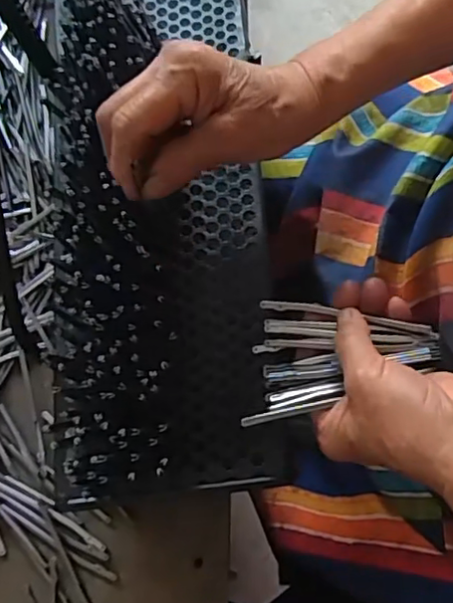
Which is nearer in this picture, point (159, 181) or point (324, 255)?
point (159, 181)

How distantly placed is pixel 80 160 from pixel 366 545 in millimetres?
343

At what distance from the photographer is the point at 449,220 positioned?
35.1 cm

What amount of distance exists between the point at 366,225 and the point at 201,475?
0.22 m

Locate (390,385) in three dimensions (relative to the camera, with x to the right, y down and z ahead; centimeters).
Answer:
(8.5, 4.3, 29.8)

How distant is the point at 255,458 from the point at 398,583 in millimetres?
148

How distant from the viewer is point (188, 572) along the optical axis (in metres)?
0.43

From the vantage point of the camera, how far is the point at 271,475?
371 mm

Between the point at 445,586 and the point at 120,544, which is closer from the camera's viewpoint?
the point at 445,586

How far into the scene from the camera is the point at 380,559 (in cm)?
42.9

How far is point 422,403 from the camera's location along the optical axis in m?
0.29

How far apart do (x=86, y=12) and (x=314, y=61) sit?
0.17 metres

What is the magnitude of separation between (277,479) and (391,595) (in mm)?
136

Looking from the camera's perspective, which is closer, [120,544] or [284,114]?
[284,114]

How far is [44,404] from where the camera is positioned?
0.47 metres

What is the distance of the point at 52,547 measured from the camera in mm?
448

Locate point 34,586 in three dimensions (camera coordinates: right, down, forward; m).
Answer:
(-0.131, 0.197, 0.446)

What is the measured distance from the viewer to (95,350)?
35.1cm

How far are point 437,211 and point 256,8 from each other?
34.88 inches

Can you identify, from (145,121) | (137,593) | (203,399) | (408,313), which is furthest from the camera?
(137,593)

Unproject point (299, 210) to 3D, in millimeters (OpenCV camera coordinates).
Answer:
(62, -78, 487)

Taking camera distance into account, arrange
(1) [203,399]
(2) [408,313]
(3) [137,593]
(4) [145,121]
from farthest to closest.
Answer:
(3) [137,593] → (1) [203,399] → (2) [408,313] → (4) [145,121]

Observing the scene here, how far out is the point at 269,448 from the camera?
14.79 inches
